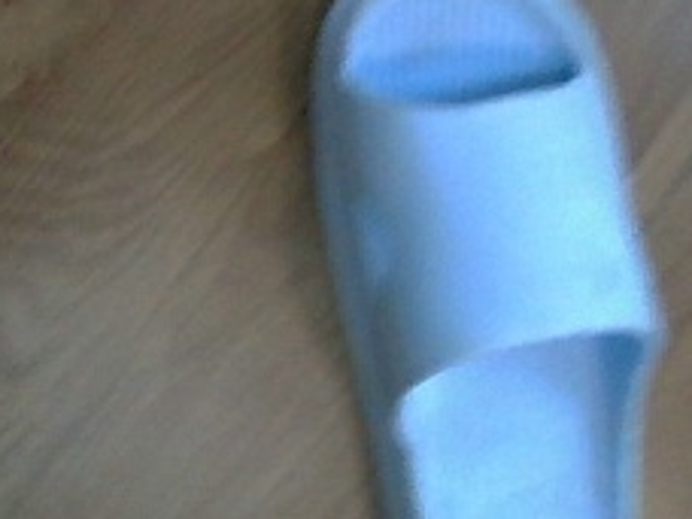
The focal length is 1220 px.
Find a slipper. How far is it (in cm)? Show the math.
Pixel: (496, 292)
Edge pixels: (347, 332), (648, 270)
Span in pixels = √((648 - 347)² + (332 - 270)²) = 307 px
Physical span ≈ 9.0 cm
Depth = focal length × physical span / span in pixels = 1220 × 9.0 / 307 = 35.8 cm
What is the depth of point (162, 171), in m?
0.38
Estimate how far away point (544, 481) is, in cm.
38.9
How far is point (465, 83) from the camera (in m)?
0.37
